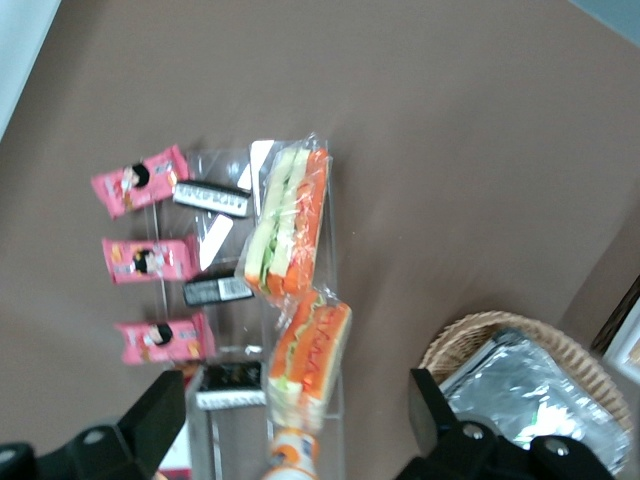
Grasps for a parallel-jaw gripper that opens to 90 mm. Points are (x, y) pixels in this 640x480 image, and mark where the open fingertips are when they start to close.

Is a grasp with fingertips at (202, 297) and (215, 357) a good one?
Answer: No

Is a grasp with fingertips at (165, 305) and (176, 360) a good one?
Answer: Yes

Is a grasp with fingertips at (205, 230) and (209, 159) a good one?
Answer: Yes

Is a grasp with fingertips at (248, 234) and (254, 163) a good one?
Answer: No

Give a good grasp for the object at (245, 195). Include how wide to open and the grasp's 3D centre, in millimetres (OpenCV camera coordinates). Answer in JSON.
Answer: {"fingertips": [[214, 221], [224, 173]], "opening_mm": 53, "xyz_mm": [-113, -46, 413]}

